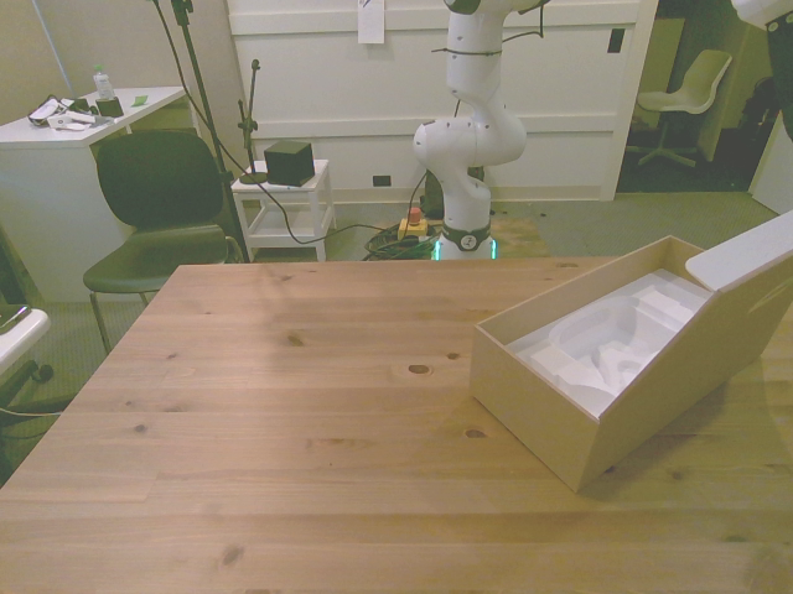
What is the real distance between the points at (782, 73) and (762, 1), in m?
0.062
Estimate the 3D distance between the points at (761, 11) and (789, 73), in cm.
5.6
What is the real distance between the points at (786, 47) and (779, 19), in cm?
2.3
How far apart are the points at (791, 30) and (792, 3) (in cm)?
2.2
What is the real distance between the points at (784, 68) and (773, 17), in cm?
4.1
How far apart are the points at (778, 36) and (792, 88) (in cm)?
4.4
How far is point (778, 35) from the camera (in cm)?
39.7
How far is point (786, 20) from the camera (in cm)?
39.1
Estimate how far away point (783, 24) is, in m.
0.393
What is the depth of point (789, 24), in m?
0.389
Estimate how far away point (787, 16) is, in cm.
39.1
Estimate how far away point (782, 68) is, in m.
0.401
